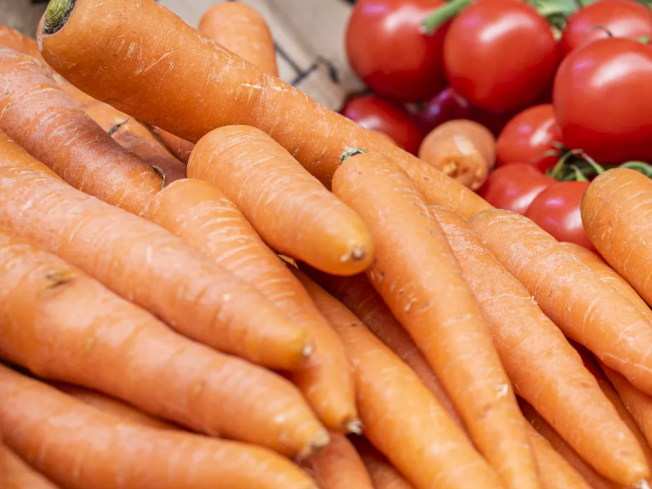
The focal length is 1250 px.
**What is the true 3D distance from the carrot at x=197, y=77 to the tomato at x=617, y=100?**
Just about 20.0 cm.

**Does the carrot at x=197, y=77 measure less than 6 cm from side to side? (yes/no)**
Yes

**Figure out the length of the carrot at x=197, y=77.**
Roughly 18.1 cm.

**If I'm looking through this camera, how far away is the carrot at x=197, y=77?**
It's 46.9 cm away.

